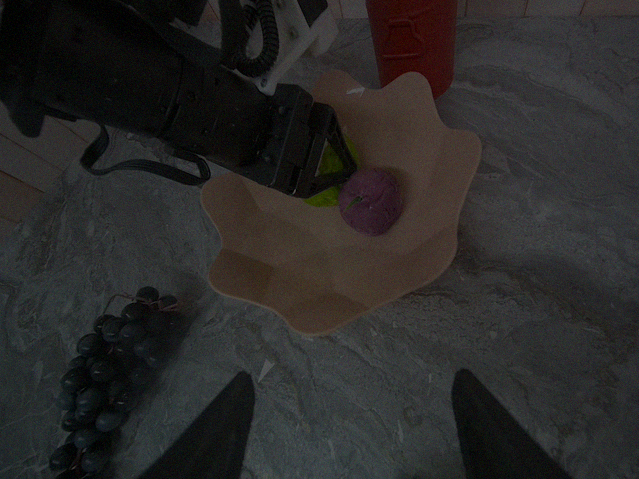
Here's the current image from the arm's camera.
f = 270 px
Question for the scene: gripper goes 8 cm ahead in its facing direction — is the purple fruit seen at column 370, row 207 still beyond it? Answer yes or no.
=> Yes
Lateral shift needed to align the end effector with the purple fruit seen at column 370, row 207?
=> 1.9 cm to the right
